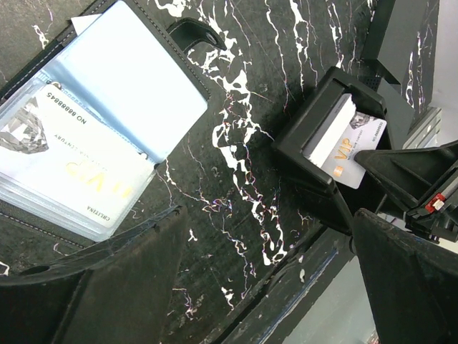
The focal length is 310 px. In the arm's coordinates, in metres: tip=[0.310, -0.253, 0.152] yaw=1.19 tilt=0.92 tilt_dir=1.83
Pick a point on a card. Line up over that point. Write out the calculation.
Card: pixel (56, 153)
Going straight down, the gripper lands at: (148, 156)
Gap right in the picture ≈ -0.057 m
Gap up in the picture ≈ 0.016 m
Picture right, in the arm's axes = (cos(yaw), sin(yaw)) = (cos(1.19), sin(1.19)) = (0.372, 0.928)
Picture up, in the arm's axes = (-sin(yaw), cos(yaw)) = (-0.928, 0.372)
Move = gap right × picture right + gap up × picture up = -0.057 × (0.372, 0.928) + 0.016 × (-0.928, 0.372) = (-0.036, -0.047) m
New position = tip + move = (0.310, -0.253) + (-0.036, -0.047) = (0.274, -0.300) m
Length of the move = √((-0.036)² + (-0.047)²) = 0.059 m
Lined up before moving (within 0.02 m)? 0.059 ≥ 0.02, so no
